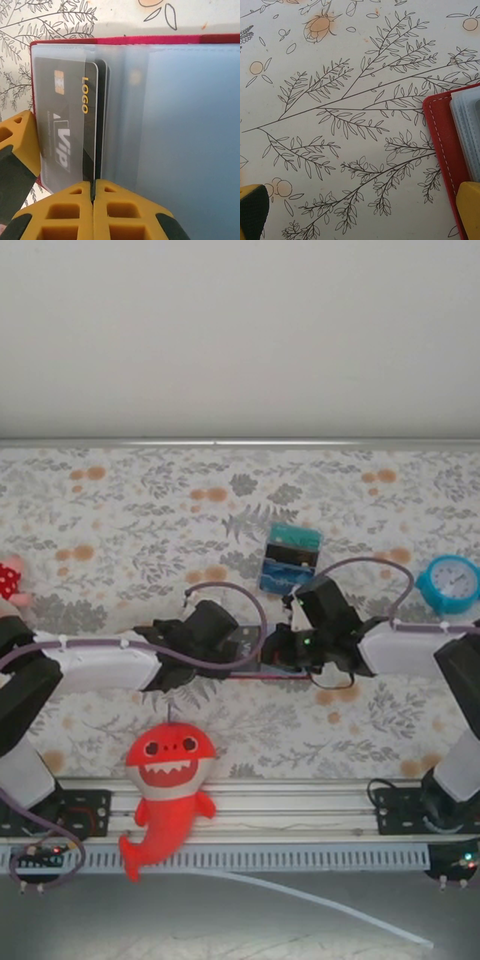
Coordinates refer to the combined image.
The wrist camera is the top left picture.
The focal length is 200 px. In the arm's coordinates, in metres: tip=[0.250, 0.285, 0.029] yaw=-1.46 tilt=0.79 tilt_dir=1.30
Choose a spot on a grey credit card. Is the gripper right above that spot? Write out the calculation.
Grey credit card: pixel (64, 125)
Spot straight below the gripper: (111, 181)
Gap right in the picture ≈ -0.024 m
Gap up in the picture ≈ 0.028 m
Picture right, in the arm's axes = (cos(yaw), sin(yaw)) = (cos(-1.46), sin(-1.46)) = (0.111, -0.994)
Picture up, in the arm's axes = (-sin(yaw), cos(yaw)) = (0.994, 0.111)
Move = gap right × picture right + gap up × picture up = -0.024 × (0.111, -0.994) + 0.028 × (0.994, 0.111) = (0.025, 0.027) m
Goal = tip + move = (0.250, 0.285) + (0.025, 0.027) = (0.275, 0.312) m
Distance to move = √(0.025² + 0.027²) = 0.037 m
Lined up (within 0.02 m)? 0.037 ≥ 0.02, so no
